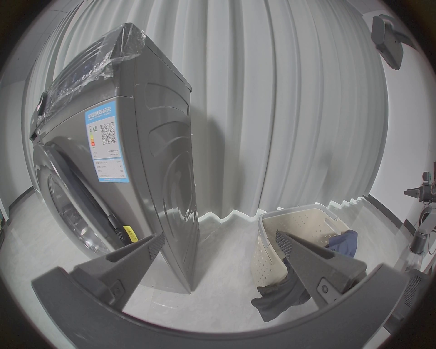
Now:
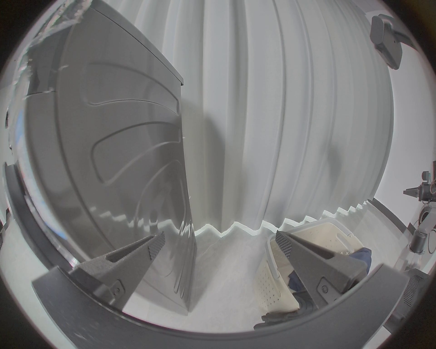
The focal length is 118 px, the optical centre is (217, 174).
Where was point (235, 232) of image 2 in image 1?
[234, 221]
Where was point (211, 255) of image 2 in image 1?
[212, 240]
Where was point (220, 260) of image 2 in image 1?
[220, 245]
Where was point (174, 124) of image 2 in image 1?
[185, 123]
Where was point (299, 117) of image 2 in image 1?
[289, 117]
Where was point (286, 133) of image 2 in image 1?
[278, 131]
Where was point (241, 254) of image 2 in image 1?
[239, 240]
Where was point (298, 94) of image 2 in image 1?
[288, 97]
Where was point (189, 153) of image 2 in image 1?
[194, 148]
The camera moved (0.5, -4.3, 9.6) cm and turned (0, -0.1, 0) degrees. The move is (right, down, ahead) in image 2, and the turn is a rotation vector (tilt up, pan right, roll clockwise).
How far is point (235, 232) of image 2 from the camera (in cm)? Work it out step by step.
Same point in image 1: (234, 221)
Lens distortion: too large to triangulate
Depth by eye: about 74.6 cm
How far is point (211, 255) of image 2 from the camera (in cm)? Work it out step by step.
Same point in image 1: (212, 240)
Lens distortion: too large to triangulate
Depth by eye: about 59.3 cm
